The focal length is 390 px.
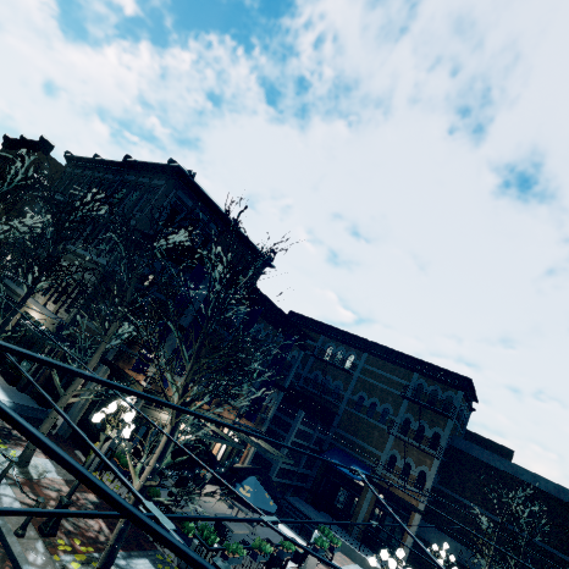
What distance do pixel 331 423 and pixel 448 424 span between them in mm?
7890

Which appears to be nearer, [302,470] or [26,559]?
[26,559]

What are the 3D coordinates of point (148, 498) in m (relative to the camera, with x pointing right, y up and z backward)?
(-3.38, -5.27, -10.26)

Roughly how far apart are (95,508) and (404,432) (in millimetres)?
19974

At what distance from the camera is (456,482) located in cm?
2667

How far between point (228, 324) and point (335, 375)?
14.0 meters

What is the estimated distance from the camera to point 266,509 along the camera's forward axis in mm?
15394

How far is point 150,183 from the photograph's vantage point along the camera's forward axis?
23.7 m

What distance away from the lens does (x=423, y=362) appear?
28.2 metres

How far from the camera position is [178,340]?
10686 mm

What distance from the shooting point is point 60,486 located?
1348 cm

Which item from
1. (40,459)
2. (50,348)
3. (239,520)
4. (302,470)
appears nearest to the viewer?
(239,520)

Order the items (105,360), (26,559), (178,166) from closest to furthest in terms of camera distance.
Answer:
1. (26,559)
2. (105,360)
3. (178,166)

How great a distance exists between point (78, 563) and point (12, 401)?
10648mm

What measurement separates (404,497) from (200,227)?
2126 cm

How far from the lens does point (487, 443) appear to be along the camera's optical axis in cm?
3091

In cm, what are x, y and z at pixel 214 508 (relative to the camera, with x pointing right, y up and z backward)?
(-325, -1029, -1917)

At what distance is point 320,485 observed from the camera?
92.7ft

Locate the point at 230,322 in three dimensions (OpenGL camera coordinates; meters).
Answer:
(-2.72, -1.85, -19.90)

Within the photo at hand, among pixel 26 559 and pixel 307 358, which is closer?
pixel 26 559

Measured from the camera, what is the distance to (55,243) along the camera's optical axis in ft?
56.1

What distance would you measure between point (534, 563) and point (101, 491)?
100ft
